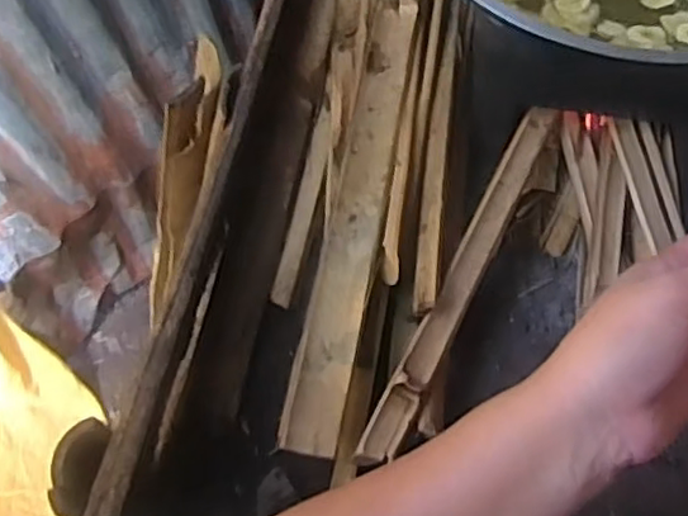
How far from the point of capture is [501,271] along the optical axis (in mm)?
760

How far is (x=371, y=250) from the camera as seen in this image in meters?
0.695

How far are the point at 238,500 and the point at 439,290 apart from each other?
0.255 m

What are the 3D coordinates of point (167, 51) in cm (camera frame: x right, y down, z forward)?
(-25.8, -30.7, 114.7)

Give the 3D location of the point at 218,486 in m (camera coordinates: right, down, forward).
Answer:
(-0.109, 0.201, 0.695)

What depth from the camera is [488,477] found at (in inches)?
12.91

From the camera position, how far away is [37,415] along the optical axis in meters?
1.312

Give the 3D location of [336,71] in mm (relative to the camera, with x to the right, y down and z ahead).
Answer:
(-6, -202, 827)

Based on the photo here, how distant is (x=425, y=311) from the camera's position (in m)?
0.663

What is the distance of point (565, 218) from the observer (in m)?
0.767

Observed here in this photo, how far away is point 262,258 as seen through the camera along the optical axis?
74.6 cm

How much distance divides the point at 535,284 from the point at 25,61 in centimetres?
68.1

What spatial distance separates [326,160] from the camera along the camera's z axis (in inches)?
31.31

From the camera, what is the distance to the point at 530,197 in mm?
776
